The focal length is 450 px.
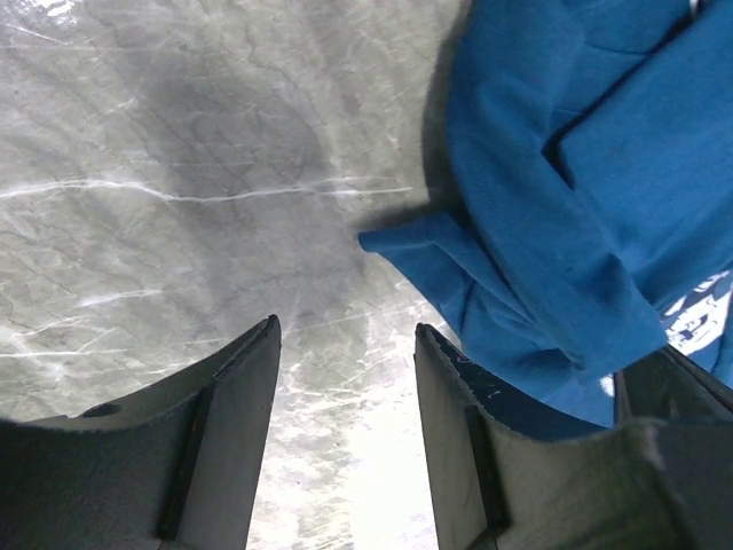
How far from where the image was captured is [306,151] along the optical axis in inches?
5.73

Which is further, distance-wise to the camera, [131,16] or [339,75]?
[339,75]

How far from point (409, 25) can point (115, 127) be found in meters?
0.09

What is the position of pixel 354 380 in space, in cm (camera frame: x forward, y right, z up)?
(23.7, -0.5, -5.4)

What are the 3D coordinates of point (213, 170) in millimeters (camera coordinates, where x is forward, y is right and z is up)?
(140, -47, 34)

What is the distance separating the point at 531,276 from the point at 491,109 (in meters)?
0.06

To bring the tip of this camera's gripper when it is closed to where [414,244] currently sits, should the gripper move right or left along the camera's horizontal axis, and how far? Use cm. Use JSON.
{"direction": "right", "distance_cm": 2.5}

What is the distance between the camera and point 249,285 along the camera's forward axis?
0.570 ft

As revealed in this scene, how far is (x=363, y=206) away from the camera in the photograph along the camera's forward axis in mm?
167

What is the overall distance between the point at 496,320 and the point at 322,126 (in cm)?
12.3

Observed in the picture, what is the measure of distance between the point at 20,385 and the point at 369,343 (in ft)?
0.47

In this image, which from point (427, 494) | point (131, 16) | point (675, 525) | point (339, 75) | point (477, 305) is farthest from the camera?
point (427, 494)

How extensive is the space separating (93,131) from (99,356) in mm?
92

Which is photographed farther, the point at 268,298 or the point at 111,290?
the point at 268,298

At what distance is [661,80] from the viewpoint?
0.521 ft

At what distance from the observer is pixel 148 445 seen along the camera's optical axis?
0.06 metres

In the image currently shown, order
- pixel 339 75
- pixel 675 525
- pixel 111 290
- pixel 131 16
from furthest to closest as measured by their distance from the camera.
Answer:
pixel 111 290
pixel 339 75
pixel 131 16
pixel 675 525

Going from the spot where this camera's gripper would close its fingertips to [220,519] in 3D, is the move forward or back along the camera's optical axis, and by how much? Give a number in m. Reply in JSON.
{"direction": "back", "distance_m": 0.058}

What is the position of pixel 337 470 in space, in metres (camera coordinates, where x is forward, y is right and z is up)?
(0.297, -0.018, -0.128)

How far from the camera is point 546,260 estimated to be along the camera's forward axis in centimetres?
16.5

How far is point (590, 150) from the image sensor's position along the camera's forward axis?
170mm

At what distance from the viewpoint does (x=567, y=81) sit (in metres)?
0.15

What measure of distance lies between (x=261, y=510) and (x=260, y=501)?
1.4 cm

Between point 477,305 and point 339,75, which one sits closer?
point 339,75

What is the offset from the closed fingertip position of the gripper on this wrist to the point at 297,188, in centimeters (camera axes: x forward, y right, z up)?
(0.4, -1.7, 4.8)

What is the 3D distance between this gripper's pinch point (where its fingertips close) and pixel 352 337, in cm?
6.5

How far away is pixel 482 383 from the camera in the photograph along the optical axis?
9.3 centimetres
